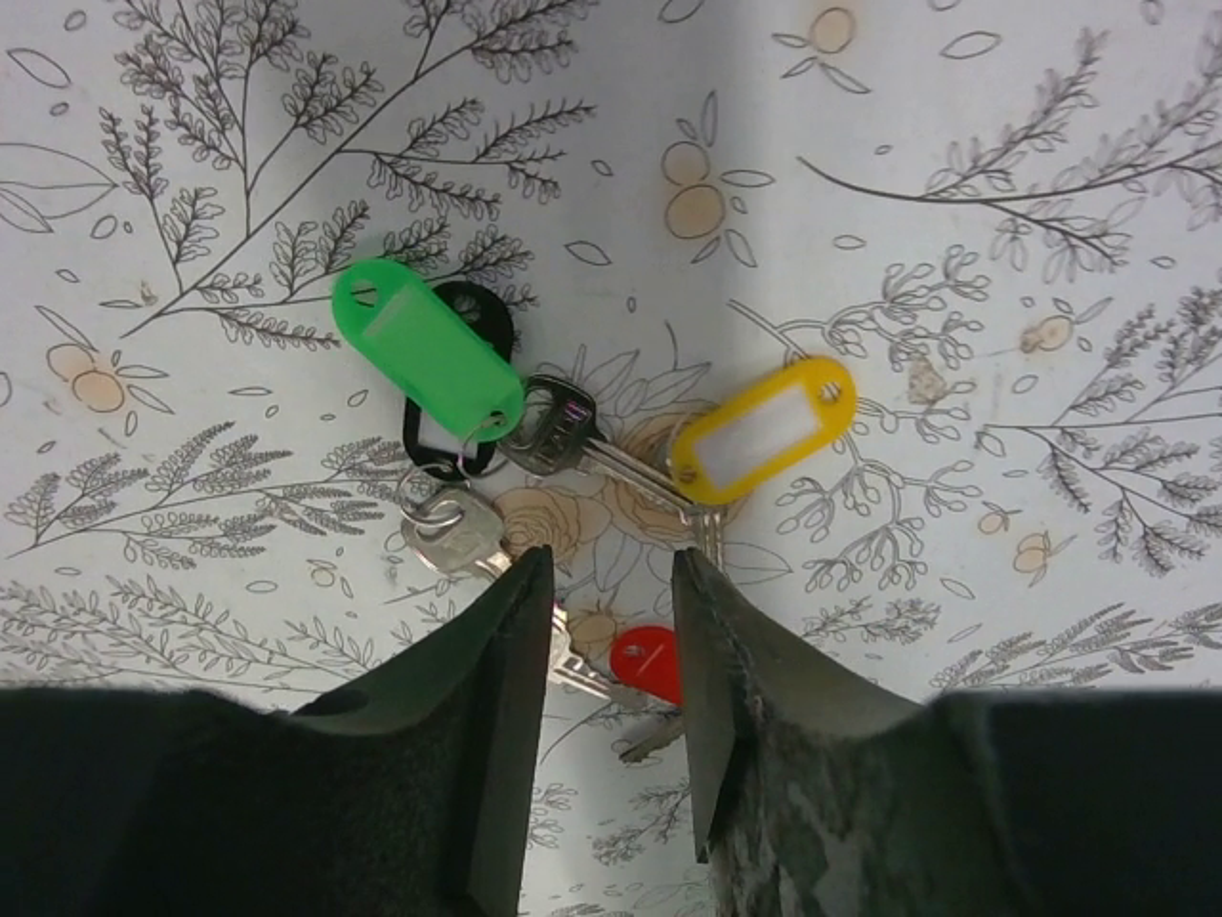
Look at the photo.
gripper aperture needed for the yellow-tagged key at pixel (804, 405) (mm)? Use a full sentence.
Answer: To grasp the yellow-tagged key at pixel (804, 405), the gripper must open about 21 mm.
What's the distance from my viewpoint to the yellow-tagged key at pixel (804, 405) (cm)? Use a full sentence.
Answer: The yellow-tagged key at pixel (804, 405) has a depth from the camera of 17.9 cm.
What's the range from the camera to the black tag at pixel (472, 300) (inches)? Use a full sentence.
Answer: The black tag at pixel (472, 300) has a depth from the camera of 6.4 in.
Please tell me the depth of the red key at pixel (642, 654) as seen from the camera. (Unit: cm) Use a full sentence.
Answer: In camera coordinates, the red key at pixel (642, 654) has a depth of 21.7 cm.
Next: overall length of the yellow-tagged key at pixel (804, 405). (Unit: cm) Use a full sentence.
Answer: In real life, the yellow-tagged key at pixel (804, 405) is about 4.9 cm long.
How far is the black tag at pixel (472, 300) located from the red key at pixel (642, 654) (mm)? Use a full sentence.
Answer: The distance of the black tag at pixel (472, 300) from the red key at pixel (642, 654) is about 112 mm.
